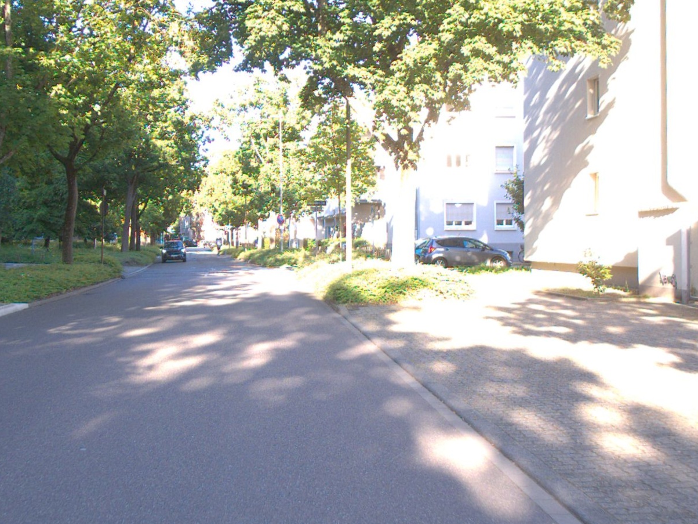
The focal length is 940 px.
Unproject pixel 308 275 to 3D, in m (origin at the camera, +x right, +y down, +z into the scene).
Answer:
(-1.39, 0.44, 32.16)

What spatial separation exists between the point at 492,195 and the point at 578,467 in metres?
48.6

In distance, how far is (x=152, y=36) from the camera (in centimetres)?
2869

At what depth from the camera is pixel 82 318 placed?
56.0ft

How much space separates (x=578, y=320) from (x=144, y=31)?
844 inches

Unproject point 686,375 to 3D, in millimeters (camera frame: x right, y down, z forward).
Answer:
(3430, 1104, 9845)

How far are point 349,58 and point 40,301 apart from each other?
9.26 m

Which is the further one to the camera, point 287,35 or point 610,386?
point 287,35

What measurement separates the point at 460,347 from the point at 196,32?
1685 centimetres

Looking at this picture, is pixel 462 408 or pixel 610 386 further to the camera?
pixel 610 386

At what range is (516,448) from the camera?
7.04 metres

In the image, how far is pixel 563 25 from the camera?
1853 cm

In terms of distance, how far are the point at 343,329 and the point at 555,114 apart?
18.1 metres

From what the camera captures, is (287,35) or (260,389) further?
(287,35)

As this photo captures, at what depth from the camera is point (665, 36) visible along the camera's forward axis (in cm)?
2370

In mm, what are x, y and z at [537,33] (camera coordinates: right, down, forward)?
(3682, -4277, 18588)

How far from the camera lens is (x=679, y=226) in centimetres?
2037

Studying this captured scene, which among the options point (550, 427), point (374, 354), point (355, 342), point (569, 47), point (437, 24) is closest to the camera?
point (550, 427)

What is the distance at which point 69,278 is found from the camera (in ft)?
88.9

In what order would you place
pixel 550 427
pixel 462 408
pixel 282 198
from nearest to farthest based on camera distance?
pixel 550 427 < pixel 462 408 < pixel 282 198

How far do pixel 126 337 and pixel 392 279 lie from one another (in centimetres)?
791

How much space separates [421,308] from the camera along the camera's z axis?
1871cm

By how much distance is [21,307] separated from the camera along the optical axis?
20.3 meters
